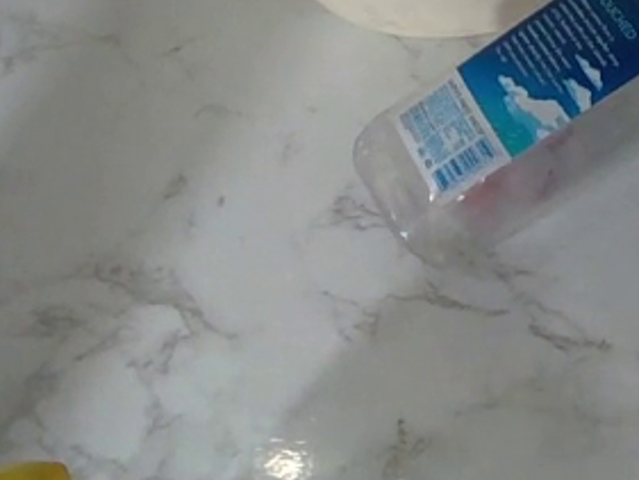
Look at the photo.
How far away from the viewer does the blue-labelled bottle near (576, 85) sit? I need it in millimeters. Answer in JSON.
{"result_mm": 273}
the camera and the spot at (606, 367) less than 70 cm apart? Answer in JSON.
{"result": true}
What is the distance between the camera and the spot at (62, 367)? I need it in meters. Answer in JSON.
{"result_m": 0.407}
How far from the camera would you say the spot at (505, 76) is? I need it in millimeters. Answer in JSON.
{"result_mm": 285}
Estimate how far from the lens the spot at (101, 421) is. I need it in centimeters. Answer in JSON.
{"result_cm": 38.9}
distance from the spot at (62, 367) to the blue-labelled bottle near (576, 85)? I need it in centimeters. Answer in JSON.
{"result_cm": 25.4}
